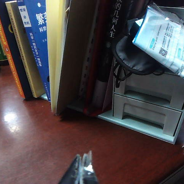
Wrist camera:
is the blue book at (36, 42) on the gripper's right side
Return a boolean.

False

